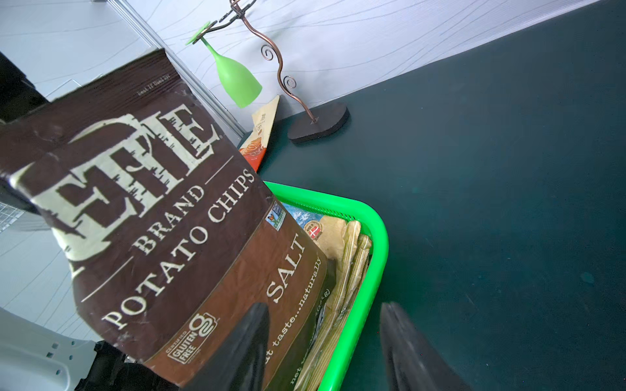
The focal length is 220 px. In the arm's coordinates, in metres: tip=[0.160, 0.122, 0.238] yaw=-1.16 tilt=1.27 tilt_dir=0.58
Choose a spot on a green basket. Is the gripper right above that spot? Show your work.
Green basket: pixel (320, 202)
Where the gripper would land: (425, 377)
Gap right in the picture ≈ -0.078 m
Gap up in the picture ≈ 0.199 m
Picture right, in the arm's axes = (cos(yaw), sin(yaw)) = (cos(-1.16), sin(-1.16)) = (0.399, -0.917)
Picture up, in the arm's axes = (-sin(yaw), cos(yaw)) = (0.917, 0.399)
Move = gap right · picture right + gap up · picture up = -0.078 · (0.399, -0.917) + 0.199 · (0.917, 0.399) = (0.151, 0.151) m
Goal = tip + move = (0.160, 0.122) + (0.151, 0.151) = (0.311, 0.273) m
Length of the move = √(0.151² + 0.151²) = 0.214 m
Lined up (within 0.02 m)? 0.214 ≥ 0.02, so no
